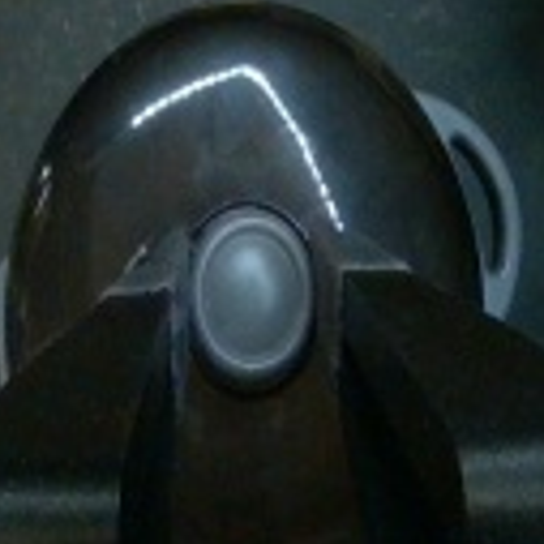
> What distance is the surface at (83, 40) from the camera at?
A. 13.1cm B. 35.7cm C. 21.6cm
C
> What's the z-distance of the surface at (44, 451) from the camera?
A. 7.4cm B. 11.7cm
A
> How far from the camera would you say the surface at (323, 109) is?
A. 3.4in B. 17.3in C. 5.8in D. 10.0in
C
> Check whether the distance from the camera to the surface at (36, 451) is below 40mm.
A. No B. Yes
A
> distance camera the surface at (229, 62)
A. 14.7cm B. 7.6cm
A
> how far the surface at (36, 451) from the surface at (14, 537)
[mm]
7mm
